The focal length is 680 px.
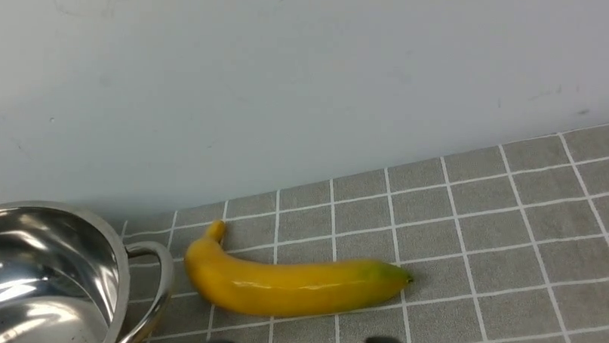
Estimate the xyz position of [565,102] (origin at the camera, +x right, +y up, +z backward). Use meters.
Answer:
(0.213, 0.056, -0.577)

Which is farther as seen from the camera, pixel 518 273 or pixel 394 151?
pixel 394 151

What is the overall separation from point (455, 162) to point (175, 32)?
253mm

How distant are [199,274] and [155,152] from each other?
133 mm

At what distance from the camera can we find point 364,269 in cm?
47.6

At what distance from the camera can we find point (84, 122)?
0.568 m

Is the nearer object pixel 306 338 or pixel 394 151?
pixel 306 338

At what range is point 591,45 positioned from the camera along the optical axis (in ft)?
1.785

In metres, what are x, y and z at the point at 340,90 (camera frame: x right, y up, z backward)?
(0.029, 0.065, -0.559)

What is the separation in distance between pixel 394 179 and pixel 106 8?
267 mm

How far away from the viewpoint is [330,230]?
1.824ft

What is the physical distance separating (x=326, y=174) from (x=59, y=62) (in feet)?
0.794

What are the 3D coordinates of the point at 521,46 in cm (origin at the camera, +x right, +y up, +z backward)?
(16.6, 9.5, -54.2)

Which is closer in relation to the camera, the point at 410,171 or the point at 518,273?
the point at 518,273

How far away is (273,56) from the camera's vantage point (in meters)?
0.537

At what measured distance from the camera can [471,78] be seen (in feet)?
1.832

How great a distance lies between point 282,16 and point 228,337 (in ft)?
0.790

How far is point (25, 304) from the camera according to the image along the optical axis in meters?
0.558

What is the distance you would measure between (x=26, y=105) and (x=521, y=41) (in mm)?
394

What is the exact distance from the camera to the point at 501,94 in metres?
0.569

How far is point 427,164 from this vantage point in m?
0.592
